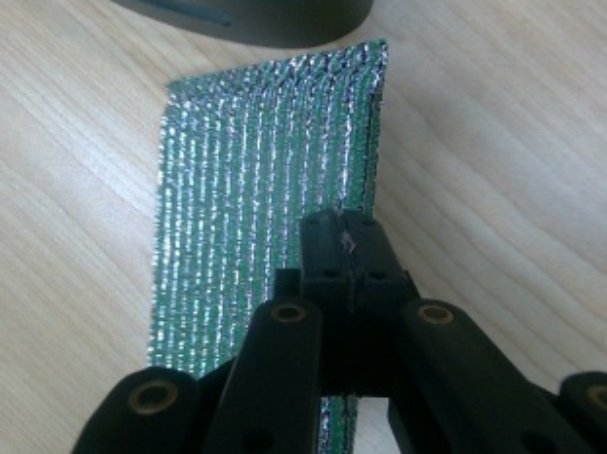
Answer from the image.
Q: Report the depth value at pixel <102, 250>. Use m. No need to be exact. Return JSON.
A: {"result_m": 0.17}
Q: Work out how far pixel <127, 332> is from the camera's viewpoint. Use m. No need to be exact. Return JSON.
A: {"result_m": 0.17}
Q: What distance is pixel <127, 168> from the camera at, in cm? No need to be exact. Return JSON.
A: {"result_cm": 17}
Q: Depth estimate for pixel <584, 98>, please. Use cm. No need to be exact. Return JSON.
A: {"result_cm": 16}
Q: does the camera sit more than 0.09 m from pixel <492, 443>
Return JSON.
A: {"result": false}
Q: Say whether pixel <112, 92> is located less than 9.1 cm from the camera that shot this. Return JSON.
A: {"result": false}
